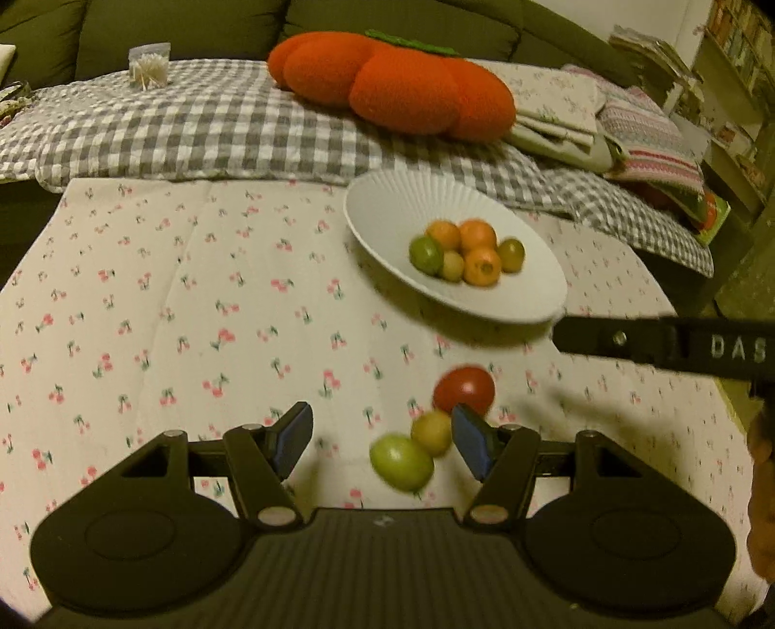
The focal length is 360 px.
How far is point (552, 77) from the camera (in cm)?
58.4
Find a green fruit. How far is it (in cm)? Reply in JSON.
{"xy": [402, 462], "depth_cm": 17.5}
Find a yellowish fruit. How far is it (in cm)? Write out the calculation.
Pixel: (431, 432)
Edges: (419, 416), (451, 445)
Span in the image = sqrt((451 - 419)**2 + (445 - 416)**2) = 43 px
Real span ~ 2.5 cm
Distance = focal length * real span / span in the image = 360 * 2.5 / 43 = 20.9 cm
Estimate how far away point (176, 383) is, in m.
0.195
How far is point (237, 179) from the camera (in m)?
0.352
